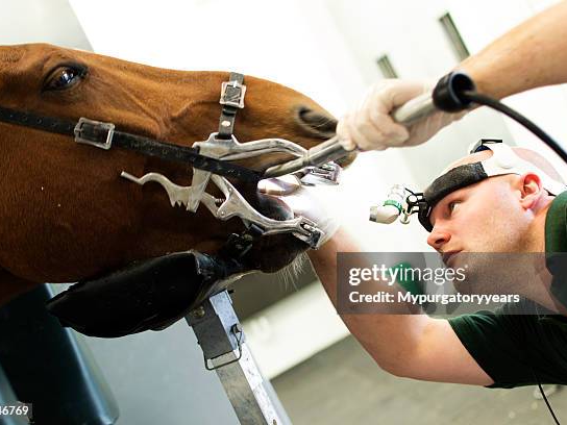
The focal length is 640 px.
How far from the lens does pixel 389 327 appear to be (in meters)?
1.26

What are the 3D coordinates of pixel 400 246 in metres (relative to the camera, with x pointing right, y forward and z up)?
(0.61, 3.35, -0.18)

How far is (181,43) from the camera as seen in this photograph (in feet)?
10.1

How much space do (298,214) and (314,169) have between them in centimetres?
8

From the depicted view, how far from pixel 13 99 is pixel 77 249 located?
24cm

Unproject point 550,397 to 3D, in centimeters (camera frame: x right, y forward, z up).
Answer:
(89, 216, -62)

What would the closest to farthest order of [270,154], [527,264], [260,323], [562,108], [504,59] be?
[504,59], [270,154], [527,264], [562,108], [260,323]

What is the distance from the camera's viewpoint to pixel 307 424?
117 inches

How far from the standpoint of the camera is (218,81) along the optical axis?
1001 millimetres

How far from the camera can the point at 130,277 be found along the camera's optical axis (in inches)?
36.5

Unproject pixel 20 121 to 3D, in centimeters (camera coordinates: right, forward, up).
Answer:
(-39, 95, 14)

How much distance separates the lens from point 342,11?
378 cm

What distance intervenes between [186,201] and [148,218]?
0.07m

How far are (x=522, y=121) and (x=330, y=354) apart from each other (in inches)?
133

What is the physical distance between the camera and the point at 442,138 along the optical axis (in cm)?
317

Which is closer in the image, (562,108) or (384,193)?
(562,108)

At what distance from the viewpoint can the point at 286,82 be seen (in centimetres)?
363

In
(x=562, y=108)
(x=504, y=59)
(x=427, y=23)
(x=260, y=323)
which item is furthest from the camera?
(x=260, y=323)

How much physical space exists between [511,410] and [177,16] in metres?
2.27

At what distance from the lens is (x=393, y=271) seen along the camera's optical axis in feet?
4.50

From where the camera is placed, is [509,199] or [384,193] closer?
[509,199]

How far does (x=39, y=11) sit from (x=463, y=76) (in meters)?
1.05
